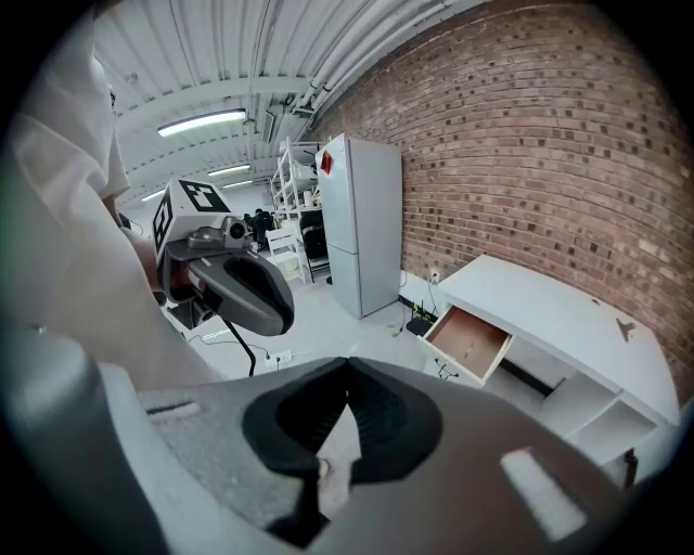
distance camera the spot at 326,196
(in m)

1.344 m

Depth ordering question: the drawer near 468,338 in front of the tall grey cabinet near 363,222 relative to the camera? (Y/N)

Y

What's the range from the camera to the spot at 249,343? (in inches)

54.3 in

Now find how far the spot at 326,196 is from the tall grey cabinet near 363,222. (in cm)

43.6 cm

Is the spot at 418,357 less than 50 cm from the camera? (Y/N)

N

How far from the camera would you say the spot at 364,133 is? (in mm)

1471 mm

